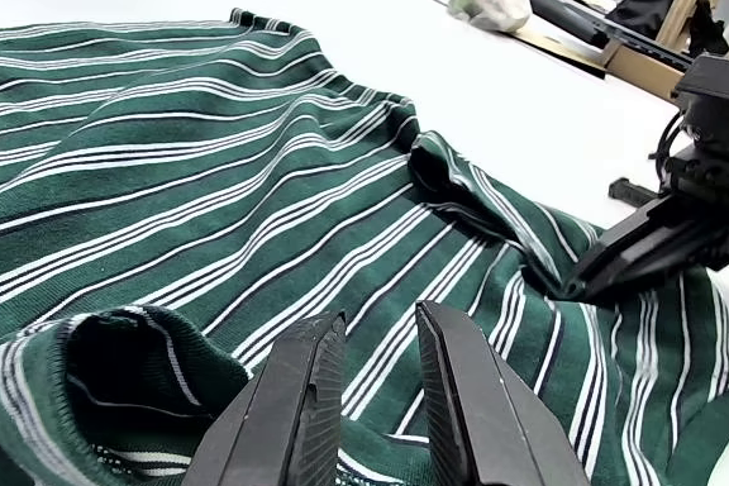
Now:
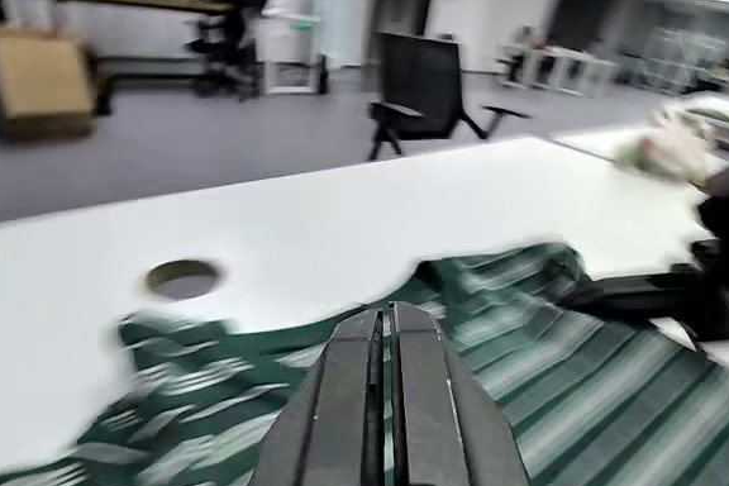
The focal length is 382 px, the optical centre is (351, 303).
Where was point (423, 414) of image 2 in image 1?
on the gripper
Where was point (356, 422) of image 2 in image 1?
on the gripper
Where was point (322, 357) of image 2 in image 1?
on the gripper
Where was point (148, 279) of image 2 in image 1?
out of view
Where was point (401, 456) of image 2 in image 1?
on the gripper
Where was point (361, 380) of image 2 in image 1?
on the gripper
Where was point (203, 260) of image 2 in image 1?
out of view
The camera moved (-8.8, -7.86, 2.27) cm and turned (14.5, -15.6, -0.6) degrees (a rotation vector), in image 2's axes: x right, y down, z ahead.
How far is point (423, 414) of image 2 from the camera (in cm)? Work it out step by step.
In image 1: it moves with the camera, so can't triangulate
Depth ≈ 6.2 cm
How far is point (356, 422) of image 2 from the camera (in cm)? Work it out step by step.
In image 1: it moves with the camera, so can't triangulate
Depth ≈ 6.3 cm
